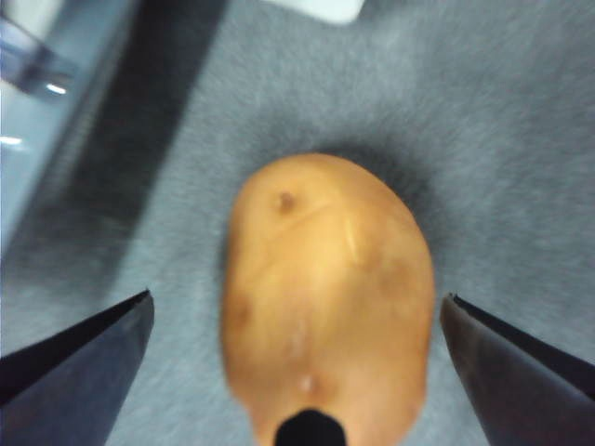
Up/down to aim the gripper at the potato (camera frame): Up
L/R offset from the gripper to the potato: 0.6 cm right
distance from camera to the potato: 10.2 cm
